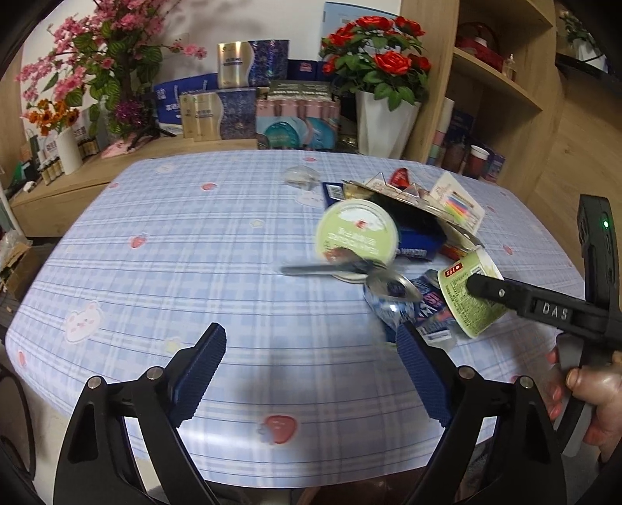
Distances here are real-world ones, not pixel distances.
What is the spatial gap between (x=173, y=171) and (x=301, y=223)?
32.8 cm

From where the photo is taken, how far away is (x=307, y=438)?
142 mm

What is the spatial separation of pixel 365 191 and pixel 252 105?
522 millimetres

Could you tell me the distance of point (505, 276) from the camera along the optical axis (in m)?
0.28

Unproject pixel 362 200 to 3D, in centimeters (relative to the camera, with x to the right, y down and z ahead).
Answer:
(5.6, -6.1, 24.2)

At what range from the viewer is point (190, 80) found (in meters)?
0.58

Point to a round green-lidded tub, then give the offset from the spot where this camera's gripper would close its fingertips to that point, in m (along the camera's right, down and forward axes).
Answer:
(357, 233), offset (0.049, -0.060, 0.106)

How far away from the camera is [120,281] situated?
0.22 meters

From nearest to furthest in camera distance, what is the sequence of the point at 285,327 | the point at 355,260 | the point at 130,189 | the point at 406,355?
the point at 406,355, the point at 285,327, the point at 355,260, the point at 130,189

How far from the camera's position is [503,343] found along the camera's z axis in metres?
0.20

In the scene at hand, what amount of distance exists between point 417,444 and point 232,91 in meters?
0.81

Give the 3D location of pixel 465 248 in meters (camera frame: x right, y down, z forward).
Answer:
(0.229, -0.014, 0.297)

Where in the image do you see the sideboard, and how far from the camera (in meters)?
[155, 152], 0.600 meters

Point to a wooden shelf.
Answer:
[497,78]

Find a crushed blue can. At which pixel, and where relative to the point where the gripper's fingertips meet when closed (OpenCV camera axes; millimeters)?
[392,295], offset (67, -5, 51)

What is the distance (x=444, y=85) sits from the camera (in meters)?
0.39

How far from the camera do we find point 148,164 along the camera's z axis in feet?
1.51

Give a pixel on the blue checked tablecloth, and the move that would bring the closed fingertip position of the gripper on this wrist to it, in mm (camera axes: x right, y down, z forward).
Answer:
[163,249], offset (-187, -47, 135)

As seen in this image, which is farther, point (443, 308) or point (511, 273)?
point (511, 273)

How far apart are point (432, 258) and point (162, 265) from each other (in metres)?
0.34

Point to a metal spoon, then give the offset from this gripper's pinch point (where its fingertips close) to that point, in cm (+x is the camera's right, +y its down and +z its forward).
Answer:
(318, 269), offset (1.1, -2.3, 13.2)

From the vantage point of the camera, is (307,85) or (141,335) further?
(307,85)

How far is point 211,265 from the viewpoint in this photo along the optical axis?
25.5 centimetres
